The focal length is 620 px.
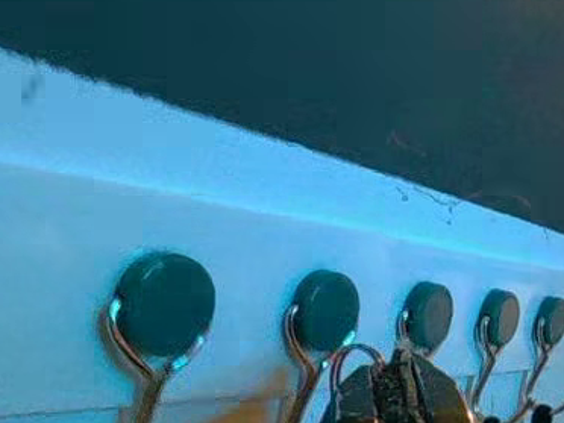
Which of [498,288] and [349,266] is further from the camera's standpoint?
[498,288]

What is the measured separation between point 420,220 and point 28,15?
10.5cm

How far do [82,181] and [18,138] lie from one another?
10 millimetres

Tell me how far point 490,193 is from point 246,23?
10.2cm

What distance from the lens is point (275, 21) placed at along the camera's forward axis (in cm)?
12.4

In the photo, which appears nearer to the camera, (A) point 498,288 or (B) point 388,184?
(B) point 388,184

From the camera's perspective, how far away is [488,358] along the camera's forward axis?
18.6cm

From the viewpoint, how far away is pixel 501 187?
0.627 feet

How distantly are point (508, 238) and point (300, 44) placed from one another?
0.105 metres

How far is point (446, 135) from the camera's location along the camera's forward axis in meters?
0.169

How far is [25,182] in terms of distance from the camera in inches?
3.47

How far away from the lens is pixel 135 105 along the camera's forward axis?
0.102 metres

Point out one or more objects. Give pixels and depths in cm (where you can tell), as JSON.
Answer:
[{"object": "hook", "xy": [325, 314], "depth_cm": 12.6}, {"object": "key ring", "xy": [358, 357]}]

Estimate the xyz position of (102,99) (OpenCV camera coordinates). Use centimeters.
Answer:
(-2.8, -1.7, 9.8)

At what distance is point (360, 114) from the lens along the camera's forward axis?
14.2cm

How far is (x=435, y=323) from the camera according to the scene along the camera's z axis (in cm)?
15.9

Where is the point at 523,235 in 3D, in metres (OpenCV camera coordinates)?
(0.080, 0.008, 0.203)

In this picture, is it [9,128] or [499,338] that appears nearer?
[9,128]
